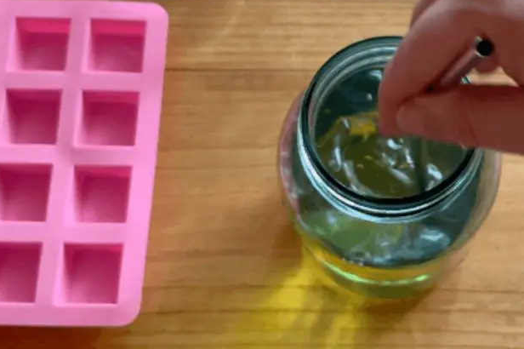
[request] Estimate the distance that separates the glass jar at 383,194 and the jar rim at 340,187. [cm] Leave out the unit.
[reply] 5.3
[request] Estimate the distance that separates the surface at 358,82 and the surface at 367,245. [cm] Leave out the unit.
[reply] 7.4
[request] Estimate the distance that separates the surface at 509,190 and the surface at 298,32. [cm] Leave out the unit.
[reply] 12.8
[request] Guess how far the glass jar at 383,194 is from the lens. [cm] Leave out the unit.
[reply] 57.7
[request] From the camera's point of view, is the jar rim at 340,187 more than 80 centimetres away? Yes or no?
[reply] no
